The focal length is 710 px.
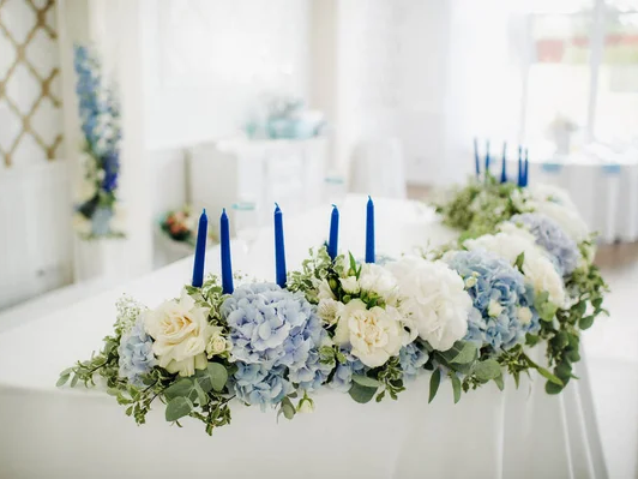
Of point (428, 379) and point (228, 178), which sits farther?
point (228, 178)

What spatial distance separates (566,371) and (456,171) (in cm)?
623

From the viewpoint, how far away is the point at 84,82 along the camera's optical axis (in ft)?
11.8

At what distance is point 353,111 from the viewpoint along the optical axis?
264 inches

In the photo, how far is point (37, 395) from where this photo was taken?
52.6 inches

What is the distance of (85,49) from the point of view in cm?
358

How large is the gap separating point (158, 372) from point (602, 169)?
5107 millimetres

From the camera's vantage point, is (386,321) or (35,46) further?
(35,46)

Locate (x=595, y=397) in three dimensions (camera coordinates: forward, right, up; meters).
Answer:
(2.98, 1.15, -0.66)

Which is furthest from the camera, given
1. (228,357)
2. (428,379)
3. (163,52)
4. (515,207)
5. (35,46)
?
(163,52)

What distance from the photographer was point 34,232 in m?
3.63

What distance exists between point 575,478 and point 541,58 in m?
6.23

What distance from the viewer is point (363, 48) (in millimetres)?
7410

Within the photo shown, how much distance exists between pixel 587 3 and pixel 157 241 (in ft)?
17.0

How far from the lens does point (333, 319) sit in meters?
1.28

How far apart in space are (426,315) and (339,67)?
526 cm

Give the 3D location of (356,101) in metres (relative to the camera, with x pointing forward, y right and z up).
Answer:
(7.11, 0.38, 1.37)

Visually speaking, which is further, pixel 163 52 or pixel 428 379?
pixel 163 52

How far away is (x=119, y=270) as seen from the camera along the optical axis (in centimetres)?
395

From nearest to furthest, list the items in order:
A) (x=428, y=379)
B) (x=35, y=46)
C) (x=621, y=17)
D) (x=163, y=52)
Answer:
(x=428, y=379) → (x=35, y=46) → (x=163, y=52) → (x=621, y=17)

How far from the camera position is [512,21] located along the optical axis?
7426 millimetres

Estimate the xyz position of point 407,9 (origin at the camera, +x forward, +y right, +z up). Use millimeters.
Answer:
(7687, 947, 2474)

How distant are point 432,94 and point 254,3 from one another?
3058 mm
